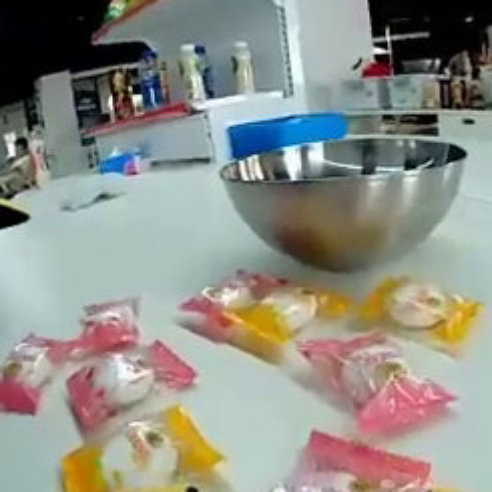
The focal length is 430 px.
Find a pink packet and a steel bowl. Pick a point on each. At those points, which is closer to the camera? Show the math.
Pink packet: at (366, 372), depth: about 19.6 cm
Steel bowl: at (340, 205), depth: about 26.0 cm
Compare the depths: 19.6 < 26.0
Answer: pink packet
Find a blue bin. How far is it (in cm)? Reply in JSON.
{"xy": [310, 127], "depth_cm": 101.6}
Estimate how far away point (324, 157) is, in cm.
41.4
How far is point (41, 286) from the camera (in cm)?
40.5
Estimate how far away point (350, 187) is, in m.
0.251
